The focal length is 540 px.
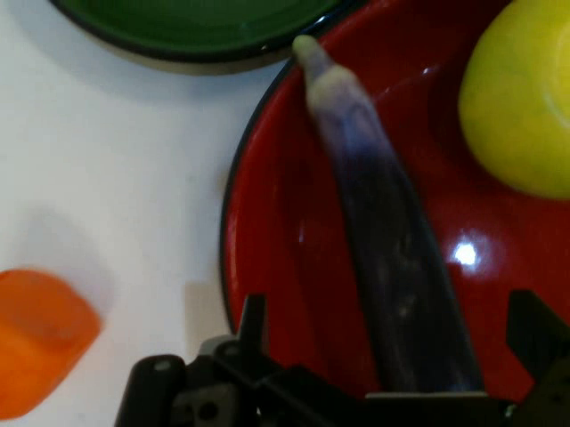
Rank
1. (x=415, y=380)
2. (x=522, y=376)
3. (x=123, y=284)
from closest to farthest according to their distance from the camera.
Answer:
(x=415, y=380) → (x=522, y=376) → (x=123, y=284)

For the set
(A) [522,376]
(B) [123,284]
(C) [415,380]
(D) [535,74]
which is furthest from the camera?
(B) [123,284]

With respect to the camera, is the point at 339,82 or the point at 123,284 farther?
the point at 123,284

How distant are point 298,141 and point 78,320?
0.452 feet

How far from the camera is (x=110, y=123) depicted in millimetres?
289

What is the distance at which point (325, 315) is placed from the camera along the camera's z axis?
266 mm

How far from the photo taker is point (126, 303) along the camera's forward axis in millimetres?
283

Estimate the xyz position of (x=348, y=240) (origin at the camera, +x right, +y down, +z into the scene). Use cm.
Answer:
(2.8, 1.2, 23.5)

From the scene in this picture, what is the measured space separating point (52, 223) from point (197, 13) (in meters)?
0.134

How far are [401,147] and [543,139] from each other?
3.21 inches

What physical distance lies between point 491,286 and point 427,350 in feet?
0.198

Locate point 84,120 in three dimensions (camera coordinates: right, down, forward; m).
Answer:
(-0.108, -0.050, 0.291)

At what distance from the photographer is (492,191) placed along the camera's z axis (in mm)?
258

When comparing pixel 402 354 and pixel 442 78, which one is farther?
pixel 442 78

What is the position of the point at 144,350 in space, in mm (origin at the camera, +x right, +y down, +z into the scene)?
(-73, 72, 280)

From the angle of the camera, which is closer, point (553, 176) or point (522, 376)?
point (553, 176)

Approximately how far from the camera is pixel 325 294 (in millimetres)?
267

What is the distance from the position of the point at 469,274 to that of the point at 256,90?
0.140m

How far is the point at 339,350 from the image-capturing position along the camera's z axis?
10.42 inches

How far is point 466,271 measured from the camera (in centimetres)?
25.9

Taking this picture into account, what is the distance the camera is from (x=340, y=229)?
0.267 metres

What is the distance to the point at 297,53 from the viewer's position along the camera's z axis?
0.750 ft
